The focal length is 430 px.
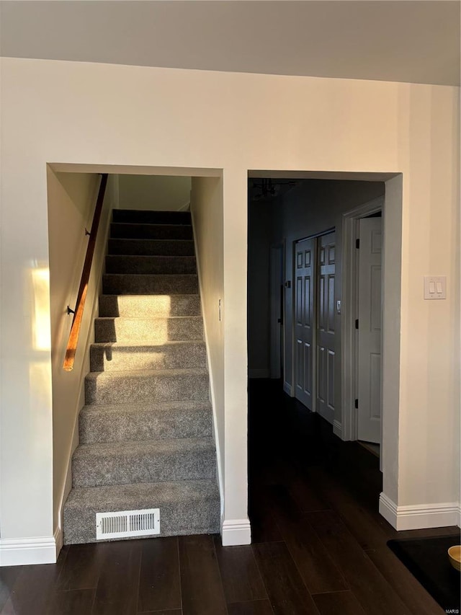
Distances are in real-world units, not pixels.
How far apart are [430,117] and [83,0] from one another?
179cm

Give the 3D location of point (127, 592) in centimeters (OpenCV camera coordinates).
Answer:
(-46, 129, 195)

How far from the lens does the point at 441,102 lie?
2.34 metres

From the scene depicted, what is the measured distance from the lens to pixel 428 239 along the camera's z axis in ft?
7.80

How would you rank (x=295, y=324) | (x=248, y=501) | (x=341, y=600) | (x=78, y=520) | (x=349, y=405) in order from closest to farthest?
(x=341, y=600) < (x=78, y=520) < (x=248, y=501) < (x=349, y=405) < (x=295, y=324)

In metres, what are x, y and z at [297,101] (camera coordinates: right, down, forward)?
(0.35, -1.07, 2.23)

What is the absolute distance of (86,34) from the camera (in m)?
1.84

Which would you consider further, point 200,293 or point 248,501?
point 200,293

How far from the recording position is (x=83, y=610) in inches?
72.6

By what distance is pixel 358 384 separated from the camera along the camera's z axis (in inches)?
145

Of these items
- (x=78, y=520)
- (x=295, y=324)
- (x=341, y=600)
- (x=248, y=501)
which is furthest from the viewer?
(x=295, y=324)

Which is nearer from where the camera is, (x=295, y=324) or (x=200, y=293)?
(x=200, y=293)

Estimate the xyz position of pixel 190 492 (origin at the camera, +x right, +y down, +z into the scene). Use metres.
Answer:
(-0.23, 1.06, 2.46)

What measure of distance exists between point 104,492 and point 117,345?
106 cm

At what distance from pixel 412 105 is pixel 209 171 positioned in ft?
3.80

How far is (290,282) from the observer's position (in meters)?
5.33

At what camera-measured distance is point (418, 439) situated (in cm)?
242

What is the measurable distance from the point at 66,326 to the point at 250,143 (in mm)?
1441

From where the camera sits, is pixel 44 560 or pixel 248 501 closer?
pixel 44 560

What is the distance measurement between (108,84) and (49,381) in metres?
1.49

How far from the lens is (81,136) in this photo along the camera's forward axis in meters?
2.10

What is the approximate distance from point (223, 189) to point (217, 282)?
0.59m

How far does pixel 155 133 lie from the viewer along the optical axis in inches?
84.7
